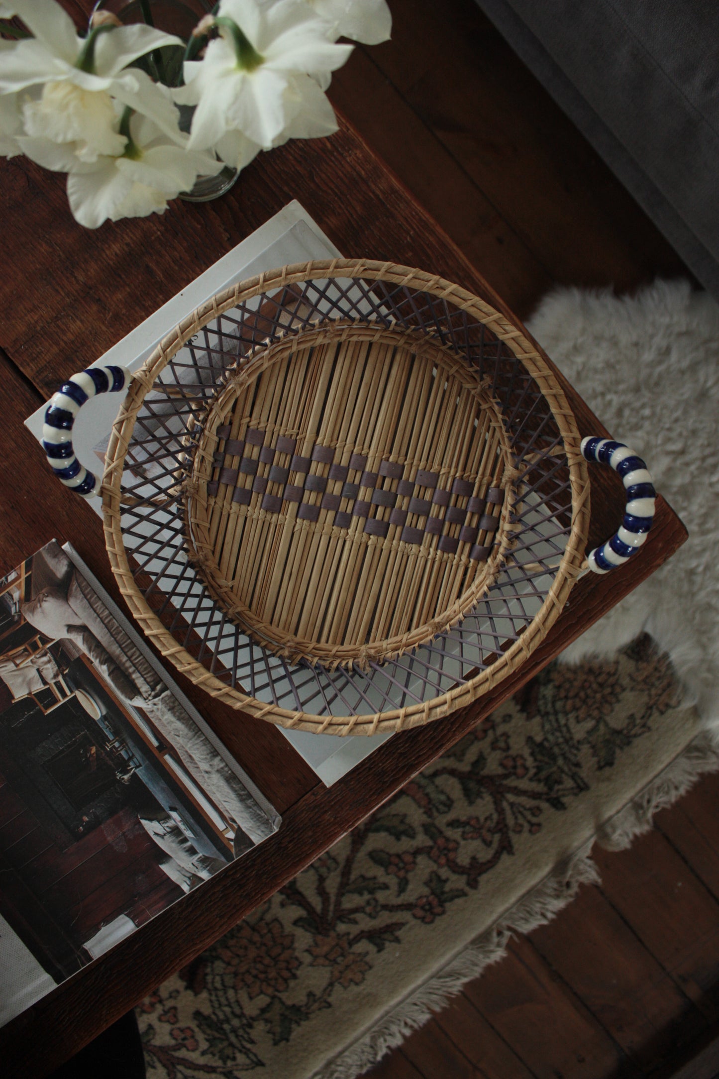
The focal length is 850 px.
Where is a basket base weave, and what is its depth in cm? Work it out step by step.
Position in the image: (351, 494)
Edges: (292, 659), (405, 332)
Apparent span = sqrt((405 - 292)**2 + (659 - 332)**2) = 346 px
Physical span ~ 23.6 cm
Depth = focal length * physical span / apparent span = 850 * 23.6 / 346 = 58.0 cm
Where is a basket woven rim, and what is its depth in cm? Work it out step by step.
Position in the image: (403, 712)
Edges: (132, 380), (559, 613)
Apparent span = sqrt((559 - 132)**2 + (613 - 380)**2) = 486 px
Physical span ~ 28.7 cm
Depth = focal length * physical span / apparent span = 850 * 28.7 / 486 = 50.2 cm
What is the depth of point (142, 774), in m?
0.607
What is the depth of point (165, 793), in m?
0.606
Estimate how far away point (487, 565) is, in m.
0.575
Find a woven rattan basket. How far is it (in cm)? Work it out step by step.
Position in the image: (343, 497)
Edges: (50, 441), (584, 545)
Apparent span = sqrt((584 - 50)**2 + (545 - 441)**2) = 544 px
Physical span ~ 37.1 cm
Depth = focal length * physical span / apparent span = 850 * 37.1 / 544 = 58.0 cm
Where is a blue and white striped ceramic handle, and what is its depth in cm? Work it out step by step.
Position in the image: (633, 503)
Edges: (622, 442), (623, 563)
Apparent span = sqrt((623 - 622)**2 + (563 - 442)**2) = 121 px
Physical span ~ 6.9 cm
Depth = focal length * physical span / apparent span = 850 * 6.9 / 121 = 48.5 cm
